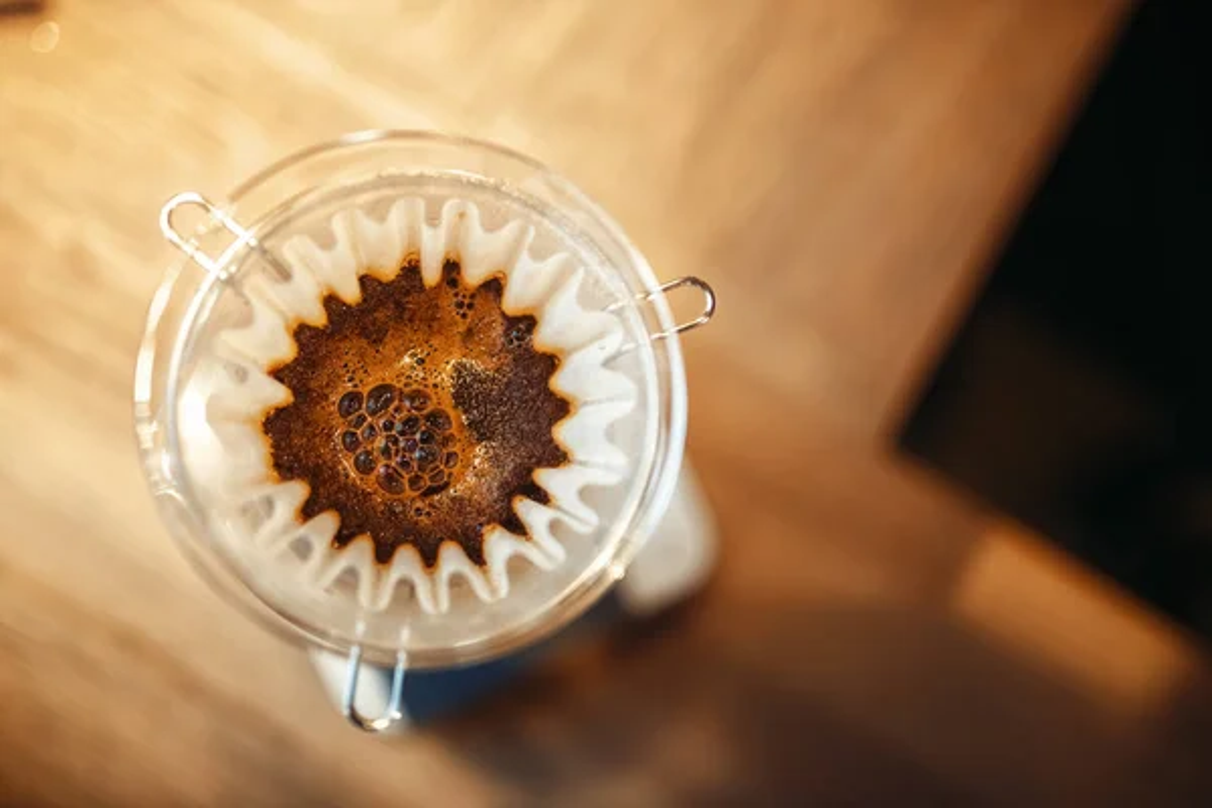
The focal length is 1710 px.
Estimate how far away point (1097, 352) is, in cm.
46.3
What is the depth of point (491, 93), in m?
0.392
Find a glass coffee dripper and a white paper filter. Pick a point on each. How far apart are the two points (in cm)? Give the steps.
Glass coffee dripper: at (221, 301), depth ≈ 36.6 cm
White paper filter: at (340, 279), depth ≈ 36.0 cm
Offset in the image plane ≈ 2.7 cm
Depth offset = 36.6 - 36.0 = 0.6 cm
Straight-line distance = sqrt(offset in the image plane^2 + depth offset^2) = sqrt(2.7^2 + 0.6^2) = 2.8 cm
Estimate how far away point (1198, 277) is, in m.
0.456
